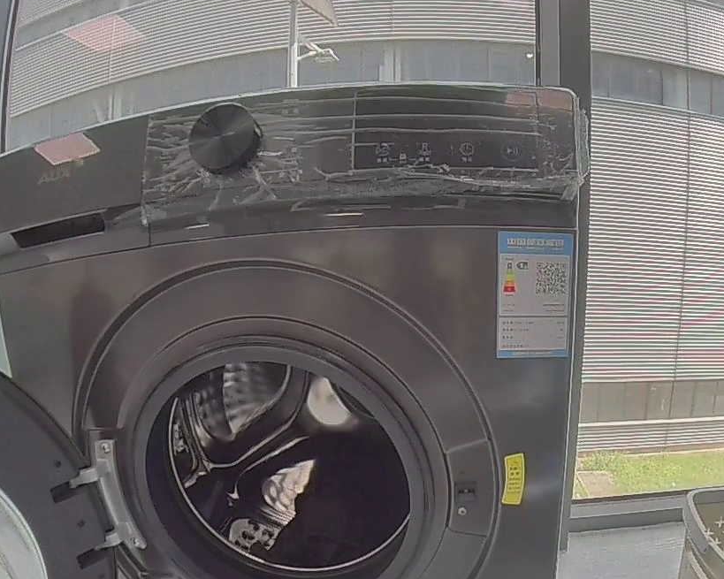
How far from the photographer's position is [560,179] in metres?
0.358

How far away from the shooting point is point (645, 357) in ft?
3.086

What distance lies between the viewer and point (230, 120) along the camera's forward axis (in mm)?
388

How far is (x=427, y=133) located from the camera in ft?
1.230

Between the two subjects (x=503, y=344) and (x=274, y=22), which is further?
(x=274, y=22)

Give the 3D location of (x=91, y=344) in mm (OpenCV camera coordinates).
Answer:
(-268, 41, 437)

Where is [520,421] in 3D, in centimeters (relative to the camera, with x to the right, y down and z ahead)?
(14.1, 11.6, 38.3)

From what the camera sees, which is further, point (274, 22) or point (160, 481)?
point (274, 22)

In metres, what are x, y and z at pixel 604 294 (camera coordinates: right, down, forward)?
(0.534, -0.007, 0.941)

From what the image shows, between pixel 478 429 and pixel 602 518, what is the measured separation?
0.860 metres

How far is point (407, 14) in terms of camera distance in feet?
3.306

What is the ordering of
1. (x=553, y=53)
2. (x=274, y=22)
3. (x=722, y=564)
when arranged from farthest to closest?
(x=274, y=22), (x=553, y=53), (x=722, y=564)

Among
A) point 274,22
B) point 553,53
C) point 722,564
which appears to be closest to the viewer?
point 722,564

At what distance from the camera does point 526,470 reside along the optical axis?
384 millimetres

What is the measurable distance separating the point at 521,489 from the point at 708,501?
39.7 cm

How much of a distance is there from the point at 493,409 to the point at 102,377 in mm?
383

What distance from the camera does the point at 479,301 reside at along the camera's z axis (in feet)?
1.251

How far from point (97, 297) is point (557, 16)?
0.931 meters

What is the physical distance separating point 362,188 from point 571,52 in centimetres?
71.5

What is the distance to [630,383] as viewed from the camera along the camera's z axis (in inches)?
38.05

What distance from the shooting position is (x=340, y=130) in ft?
1.265

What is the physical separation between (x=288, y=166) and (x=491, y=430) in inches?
11.29

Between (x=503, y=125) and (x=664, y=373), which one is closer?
(x=503, y=125)
